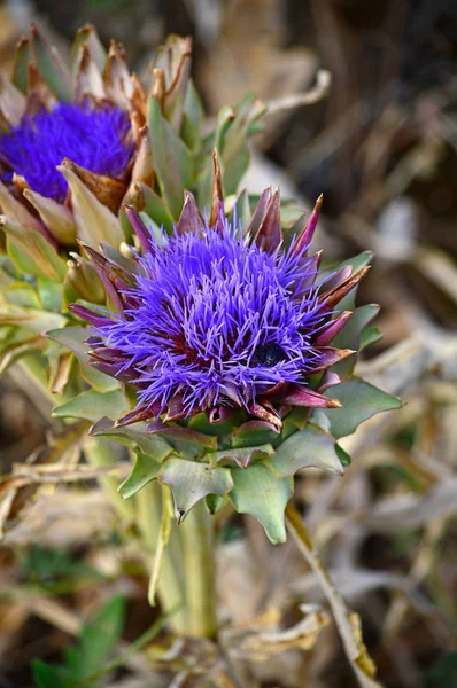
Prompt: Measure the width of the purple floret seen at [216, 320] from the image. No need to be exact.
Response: 71 mm.

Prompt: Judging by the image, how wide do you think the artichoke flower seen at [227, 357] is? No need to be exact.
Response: 107 mm.

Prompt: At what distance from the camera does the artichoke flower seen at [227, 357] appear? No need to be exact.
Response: 379 mm.

